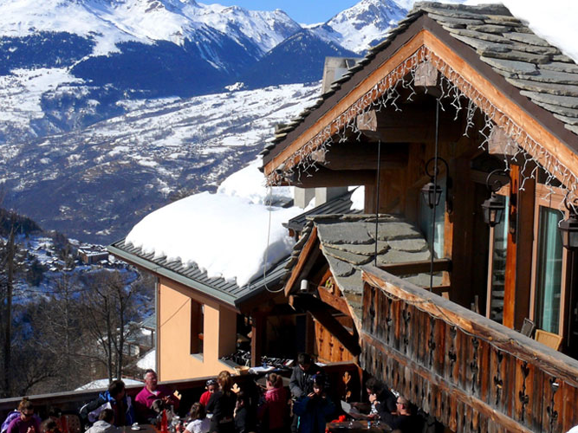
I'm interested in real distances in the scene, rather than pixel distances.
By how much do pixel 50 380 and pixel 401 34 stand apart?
3986 cm

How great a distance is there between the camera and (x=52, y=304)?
171 feet

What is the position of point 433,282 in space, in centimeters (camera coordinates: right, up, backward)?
(160, -73, -977)

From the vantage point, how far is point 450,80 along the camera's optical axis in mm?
6997

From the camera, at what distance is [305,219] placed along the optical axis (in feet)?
50.9

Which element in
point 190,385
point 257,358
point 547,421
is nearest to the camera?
point 547,421

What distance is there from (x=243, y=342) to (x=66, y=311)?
3040 centimetres

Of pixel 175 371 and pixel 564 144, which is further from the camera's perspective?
pixel 175 371

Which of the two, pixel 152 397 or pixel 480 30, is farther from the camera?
pixel 152 397

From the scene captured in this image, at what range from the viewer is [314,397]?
30.1ft

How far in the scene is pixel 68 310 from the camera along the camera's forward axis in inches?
1866

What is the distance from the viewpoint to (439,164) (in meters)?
9.80

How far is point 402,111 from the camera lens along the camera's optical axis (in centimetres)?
910

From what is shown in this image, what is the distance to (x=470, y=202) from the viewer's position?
9.48 metres

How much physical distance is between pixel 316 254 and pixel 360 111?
239 centimetres

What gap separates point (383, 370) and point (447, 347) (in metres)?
1.19

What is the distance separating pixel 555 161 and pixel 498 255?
331 cm

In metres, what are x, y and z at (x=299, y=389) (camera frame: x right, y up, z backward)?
(0.11, -1.80, -9.25)

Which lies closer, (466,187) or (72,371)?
(466,187)

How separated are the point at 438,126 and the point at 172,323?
11317 millimetres

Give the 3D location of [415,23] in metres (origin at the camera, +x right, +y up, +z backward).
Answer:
(1.07, 1.63, -7.47)

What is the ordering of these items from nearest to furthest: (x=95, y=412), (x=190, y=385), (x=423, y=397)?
1. (x=423, y=397)
2. (x=95, y=412)
3. (x=190, y=385)

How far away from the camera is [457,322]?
6.29m
